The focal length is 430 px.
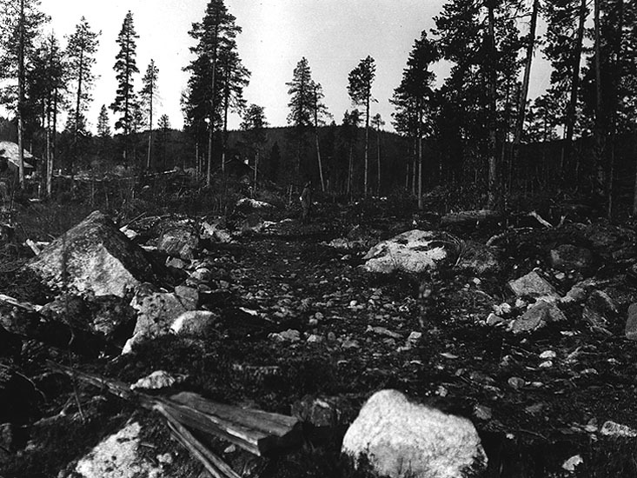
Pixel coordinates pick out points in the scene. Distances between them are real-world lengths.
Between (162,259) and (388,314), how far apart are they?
5.61 metres

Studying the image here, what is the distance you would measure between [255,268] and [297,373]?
19.7ft

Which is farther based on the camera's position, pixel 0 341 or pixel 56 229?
pixel 56 229

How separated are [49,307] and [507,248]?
8.12m

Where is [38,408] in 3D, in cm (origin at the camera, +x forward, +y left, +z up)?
(407, 267, -161)

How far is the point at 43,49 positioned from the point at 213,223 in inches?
708

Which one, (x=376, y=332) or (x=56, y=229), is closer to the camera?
(x=376, y=332)

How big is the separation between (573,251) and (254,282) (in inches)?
242

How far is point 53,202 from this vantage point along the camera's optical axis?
1949 cm

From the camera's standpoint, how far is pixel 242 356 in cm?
485

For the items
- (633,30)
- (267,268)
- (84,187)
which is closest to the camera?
(267,268)

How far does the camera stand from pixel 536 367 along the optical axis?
495cm

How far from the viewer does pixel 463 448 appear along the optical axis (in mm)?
3021

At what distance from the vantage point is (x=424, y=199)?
32.2m

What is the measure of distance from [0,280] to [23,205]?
13491mm

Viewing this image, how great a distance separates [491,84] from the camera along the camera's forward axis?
591 inches

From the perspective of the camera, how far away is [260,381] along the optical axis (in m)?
4.25

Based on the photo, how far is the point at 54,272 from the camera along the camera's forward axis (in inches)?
278

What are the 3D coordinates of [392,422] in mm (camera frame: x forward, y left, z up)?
(3232, -559, -1391)

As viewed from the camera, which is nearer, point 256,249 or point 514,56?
point 256,249

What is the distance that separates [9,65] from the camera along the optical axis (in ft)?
73.3

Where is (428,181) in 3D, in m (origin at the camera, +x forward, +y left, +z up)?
(61.61, -15.91, 8.33)

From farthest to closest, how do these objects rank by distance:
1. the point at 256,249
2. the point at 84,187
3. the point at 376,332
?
1. the point at 84,187
2. the point at 256,249
3. the point at 376,332
